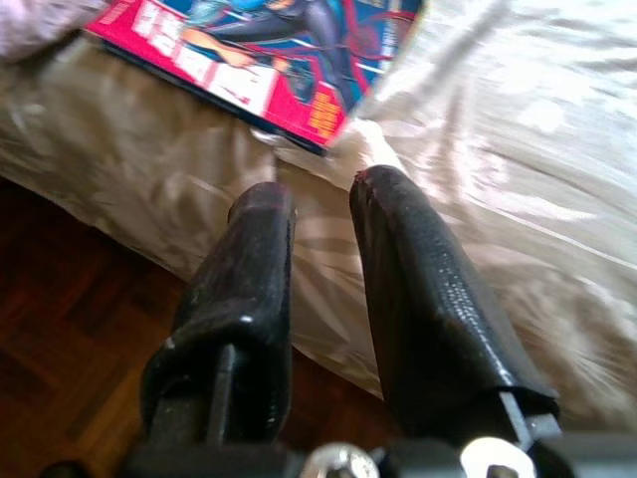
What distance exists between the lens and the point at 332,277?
0.859ft

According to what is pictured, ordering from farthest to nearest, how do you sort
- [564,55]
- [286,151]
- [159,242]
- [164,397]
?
[159,242]
[564,55]
[286,151]
[164,397]

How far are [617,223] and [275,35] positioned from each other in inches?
10.09

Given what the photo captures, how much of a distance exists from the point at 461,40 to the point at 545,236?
0.528 feet

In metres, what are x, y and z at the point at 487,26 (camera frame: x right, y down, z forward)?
(0.133, -0.160, 0.305)

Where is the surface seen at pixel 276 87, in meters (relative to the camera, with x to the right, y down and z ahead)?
(-0.026, -0.096, 0.261)

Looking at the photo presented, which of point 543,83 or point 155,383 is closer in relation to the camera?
point 155,383

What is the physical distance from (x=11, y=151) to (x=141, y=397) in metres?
0.447

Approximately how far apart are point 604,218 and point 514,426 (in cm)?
23.9

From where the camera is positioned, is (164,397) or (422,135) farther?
(422,135)

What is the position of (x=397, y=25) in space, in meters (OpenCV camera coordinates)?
(0.057, -0.146, 0.278)

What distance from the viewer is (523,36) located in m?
0.302

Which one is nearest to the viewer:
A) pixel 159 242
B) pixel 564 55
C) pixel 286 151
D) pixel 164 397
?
pixel 164 397

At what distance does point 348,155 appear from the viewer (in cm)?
25.6

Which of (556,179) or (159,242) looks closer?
(556,179)

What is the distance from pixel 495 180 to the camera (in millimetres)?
256

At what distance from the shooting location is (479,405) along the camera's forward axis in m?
0.070

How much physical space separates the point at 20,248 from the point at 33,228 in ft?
0.142

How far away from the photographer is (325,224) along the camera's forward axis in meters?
0.256

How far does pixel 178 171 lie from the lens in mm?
277

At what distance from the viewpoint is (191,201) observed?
0.912 ft

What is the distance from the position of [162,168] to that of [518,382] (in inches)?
10.50

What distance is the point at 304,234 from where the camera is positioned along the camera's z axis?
0.852 feet
